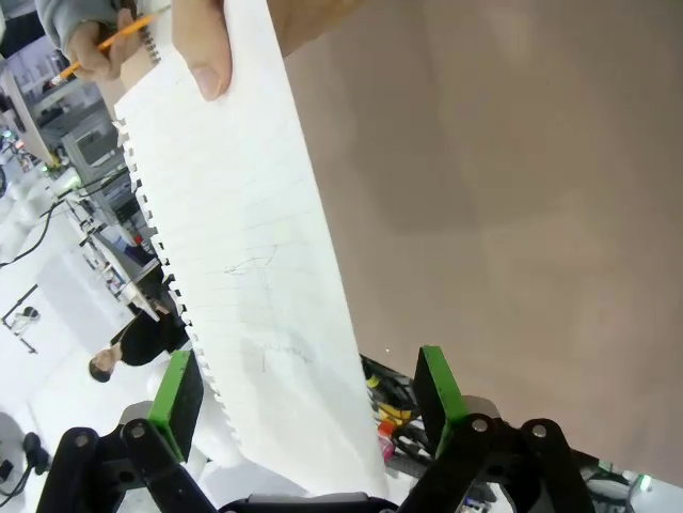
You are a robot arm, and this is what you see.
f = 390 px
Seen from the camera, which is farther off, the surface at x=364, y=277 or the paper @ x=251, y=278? The surface at x=364, y=277
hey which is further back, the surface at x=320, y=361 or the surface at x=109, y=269 The surface at x=109, y=269
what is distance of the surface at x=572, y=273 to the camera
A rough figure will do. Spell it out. Twenty-three centimetres
